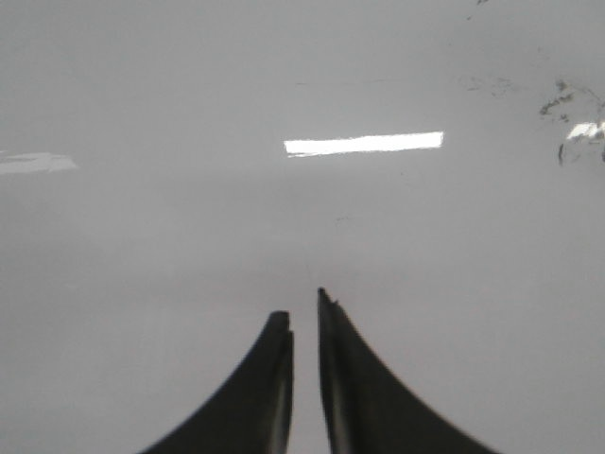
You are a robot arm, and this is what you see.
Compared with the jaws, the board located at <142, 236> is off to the left.
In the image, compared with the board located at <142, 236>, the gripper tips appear lower.
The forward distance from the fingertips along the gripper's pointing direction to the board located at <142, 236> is 23.2 centimeters.
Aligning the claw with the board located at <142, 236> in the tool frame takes 12.6 centimeters to the left and 7.0 centimeters down.
